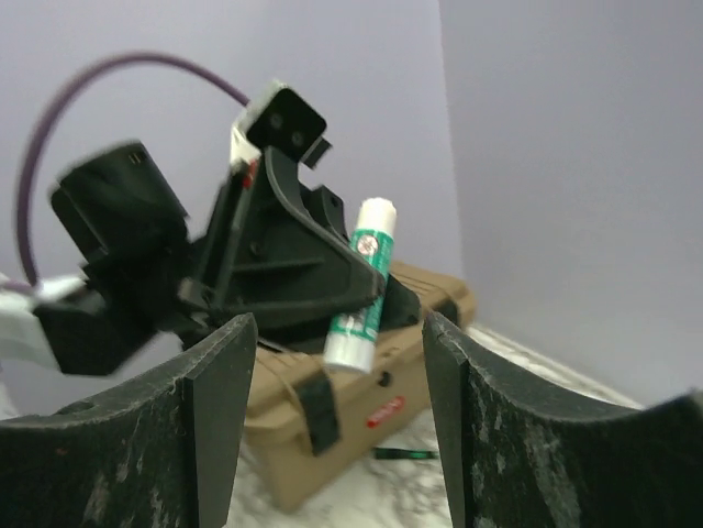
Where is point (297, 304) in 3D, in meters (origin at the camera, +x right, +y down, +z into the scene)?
(-0.024, 0.016, 0.182)

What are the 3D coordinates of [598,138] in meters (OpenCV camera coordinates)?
(0.367, -0.195, 0.643)

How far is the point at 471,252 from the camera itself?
982mm

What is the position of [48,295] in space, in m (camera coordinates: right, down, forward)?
(-0.226, 0.021, 0.314)

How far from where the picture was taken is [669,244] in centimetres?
59.9

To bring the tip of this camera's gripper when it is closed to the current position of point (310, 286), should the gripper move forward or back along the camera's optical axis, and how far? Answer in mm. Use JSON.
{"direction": "forward", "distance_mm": 38}

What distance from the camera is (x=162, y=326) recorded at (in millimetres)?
291

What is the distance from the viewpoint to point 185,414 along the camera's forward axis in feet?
0.287

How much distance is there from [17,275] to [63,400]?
0.221 metres

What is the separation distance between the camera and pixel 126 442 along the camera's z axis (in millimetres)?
66

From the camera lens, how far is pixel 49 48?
22.86 inches

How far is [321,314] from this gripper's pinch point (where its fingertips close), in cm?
3.1

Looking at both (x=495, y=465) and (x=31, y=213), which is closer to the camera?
(x=495, y=465)

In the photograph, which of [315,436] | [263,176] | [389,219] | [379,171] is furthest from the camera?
[379,171]

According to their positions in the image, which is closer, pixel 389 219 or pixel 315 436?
pixel 389 219

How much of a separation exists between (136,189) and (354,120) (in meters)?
0.597

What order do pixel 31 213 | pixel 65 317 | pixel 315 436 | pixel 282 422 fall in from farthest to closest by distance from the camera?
pixel 31 213 → pixel 315 436 → pixel 282 422 → pixel 65 317

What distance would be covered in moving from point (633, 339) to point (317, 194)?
0.660 m

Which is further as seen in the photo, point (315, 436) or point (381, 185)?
point (381, 185)

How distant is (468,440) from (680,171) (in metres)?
0.645

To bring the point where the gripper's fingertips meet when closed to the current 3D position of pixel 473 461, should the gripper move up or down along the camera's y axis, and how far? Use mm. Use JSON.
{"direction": "down", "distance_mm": 18}

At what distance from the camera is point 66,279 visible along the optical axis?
33.7 cm

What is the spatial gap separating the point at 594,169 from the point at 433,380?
0.668 m

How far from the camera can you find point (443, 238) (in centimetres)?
98.2

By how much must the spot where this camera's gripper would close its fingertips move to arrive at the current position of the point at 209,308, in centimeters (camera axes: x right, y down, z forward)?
(-6.2, 0.0, 5.1)

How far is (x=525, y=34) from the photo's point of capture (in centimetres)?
69.4

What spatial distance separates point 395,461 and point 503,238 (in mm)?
483
